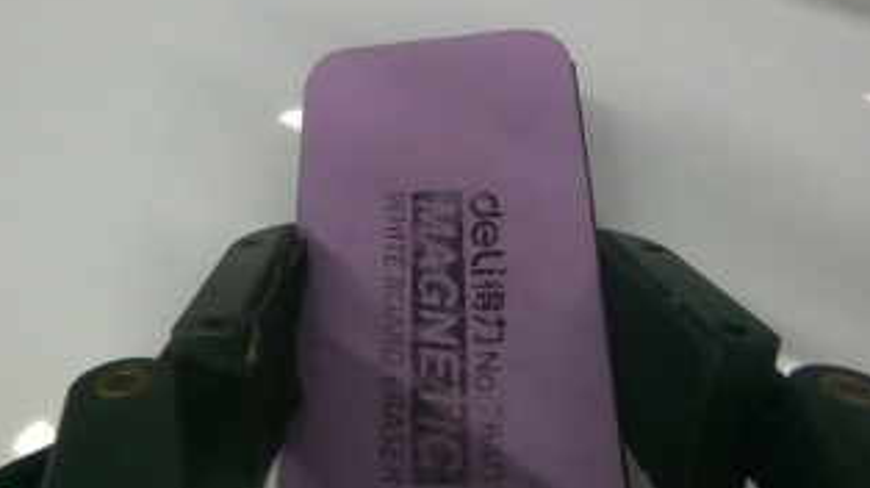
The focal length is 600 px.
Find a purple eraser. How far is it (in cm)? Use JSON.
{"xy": [453, 469], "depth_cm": 7.9}
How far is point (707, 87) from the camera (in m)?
0.13
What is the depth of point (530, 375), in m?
0.08
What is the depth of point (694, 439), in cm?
6.9
